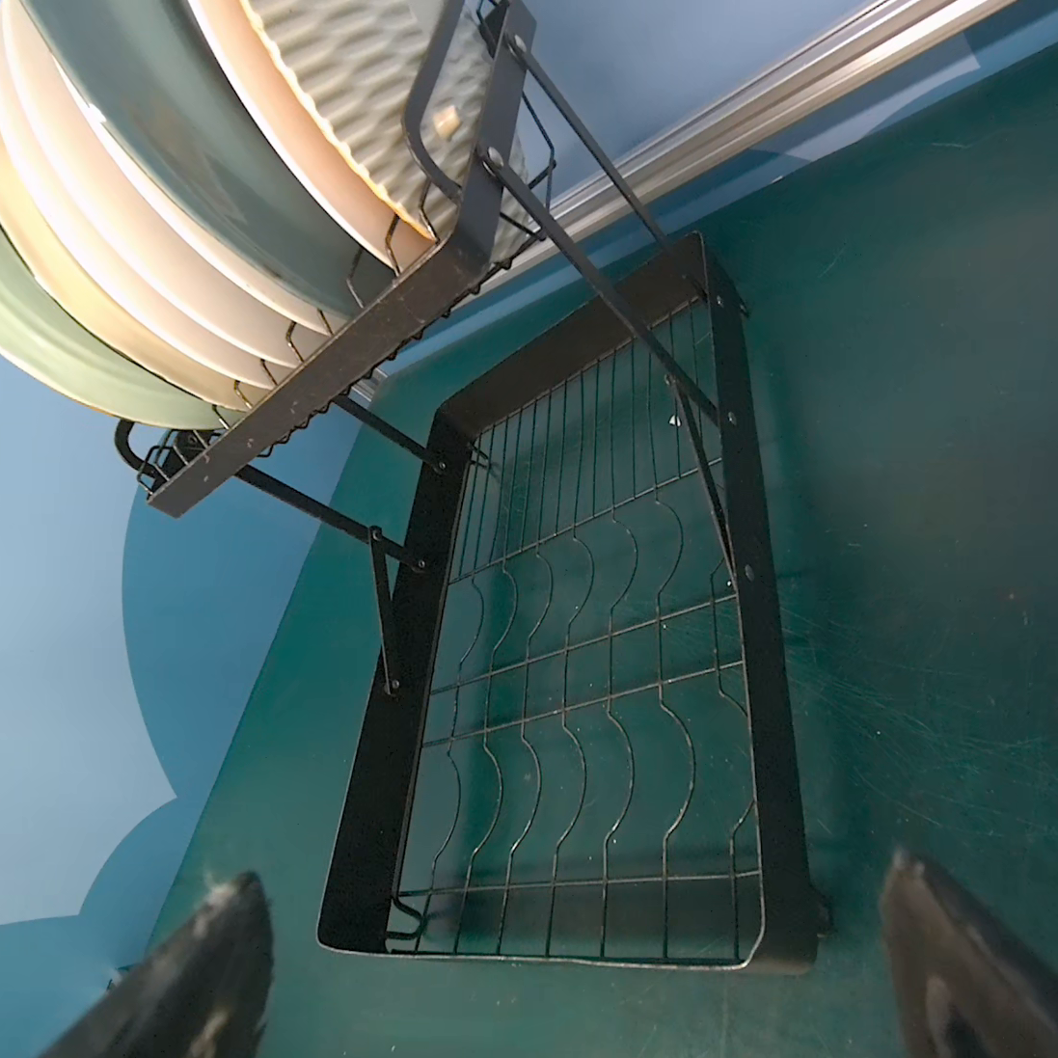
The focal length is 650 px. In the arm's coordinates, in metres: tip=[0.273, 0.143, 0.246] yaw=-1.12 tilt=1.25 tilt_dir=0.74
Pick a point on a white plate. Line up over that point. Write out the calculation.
White plate: at (261, 86)
Where the gripper would land: (968, 1007)
Error right in the image ≈ -0.053 m
Error up in the image ≈ 0.212 m
Image right, in the arm's axes = (cos(yaw), sin(yaw)) = (cos(-1.12), sin(-1.12)) = (0.436, -0.900)
Image up, in the arm's axes = (-sin(yaw), cos(yaw)) = (0.900, 0.436)
Move = error right * image right + error up * image up = -0.053 * (0.436, -0.900) + 0.212 * (0.900, 0.436) = (0.168, 0.140) m
Target = tip + move = (0.273, 0.143) + (0.168, 0.140) = (0.441, 0.283) m
Length of the move = sqrt(0.168^2 + 0.140^2) = 0.219 m
Lined up before the move (within 0.02 m)? 0.219 >= 0.02, so no
